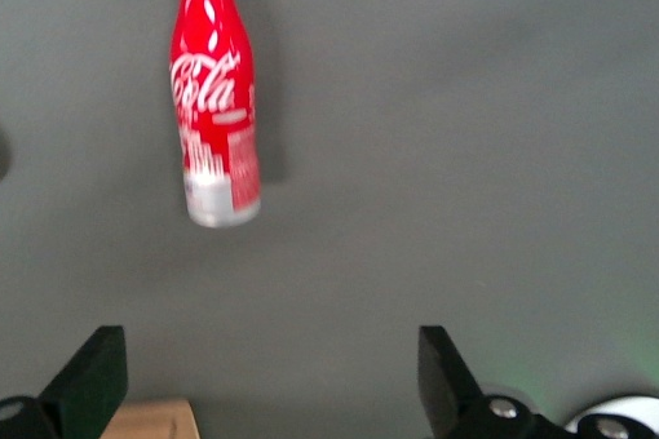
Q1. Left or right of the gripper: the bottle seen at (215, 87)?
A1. Left.

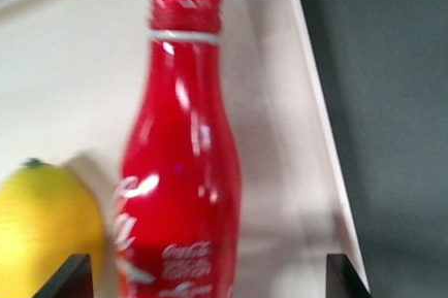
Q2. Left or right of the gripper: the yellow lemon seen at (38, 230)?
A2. Left.

